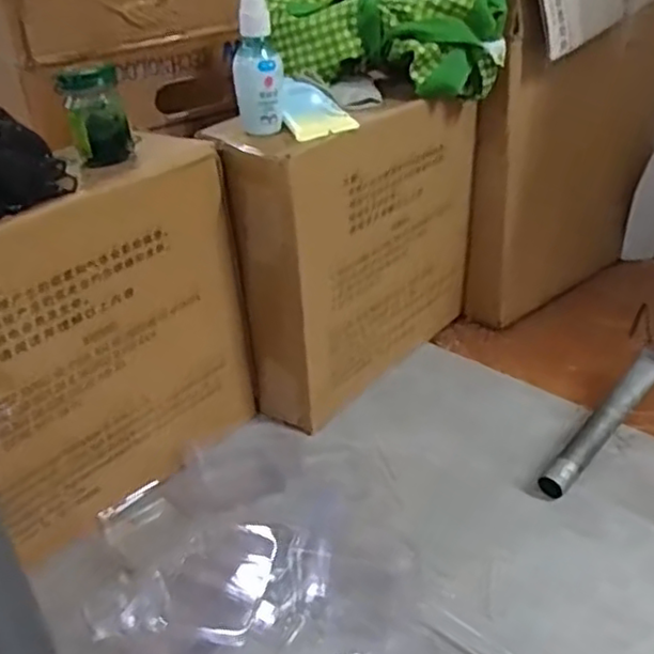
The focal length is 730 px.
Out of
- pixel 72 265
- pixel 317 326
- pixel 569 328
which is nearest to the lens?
pixel 72 265

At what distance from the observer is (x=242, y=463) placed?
0.666 metres

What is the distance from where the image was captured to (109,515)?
0.612 meters

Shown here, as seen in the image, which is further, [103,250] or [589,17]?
[589,17]

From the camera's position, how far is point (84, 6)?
68.3cm

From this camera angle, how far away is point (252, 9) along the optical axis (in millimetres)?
567

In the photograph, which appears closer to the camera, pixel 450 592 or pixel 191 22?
pixel 450 592

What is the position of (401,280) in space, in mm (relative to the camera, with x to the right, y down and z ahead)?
(75, -47, 745)

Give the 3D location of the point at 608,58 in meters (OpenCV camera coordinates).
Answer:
(0.303, -0.289, 0.798)

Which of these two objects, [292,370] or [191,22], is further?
[191,22]

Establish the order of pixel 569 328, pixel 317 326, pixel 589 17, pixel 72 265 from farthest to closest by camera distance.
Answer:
pixel 569 328 > pixel 589 17 > pixel 317 326 > pixel 72 265

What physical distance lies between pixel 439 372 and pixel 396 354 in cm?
5.0

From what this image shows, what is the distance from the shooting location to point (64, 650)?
21.98 inches

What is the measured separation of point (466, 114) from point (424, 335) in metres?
0.240

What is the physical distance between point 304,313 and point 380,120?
0.591 feet

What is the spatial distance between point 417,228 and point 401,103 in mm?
124

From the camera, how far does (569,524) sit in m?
0.585

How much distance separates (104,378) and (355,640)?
0.274m

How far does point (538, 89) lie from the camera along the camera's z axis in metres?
0.733

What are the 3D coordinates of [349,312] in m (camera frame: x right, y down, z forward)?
(0.022, -0.013, 0.697)

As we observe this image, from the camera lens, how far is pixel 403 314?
0.773m

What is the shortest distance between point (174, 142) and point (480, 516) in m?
0.394

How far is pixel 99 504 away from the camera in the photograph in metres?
0.608
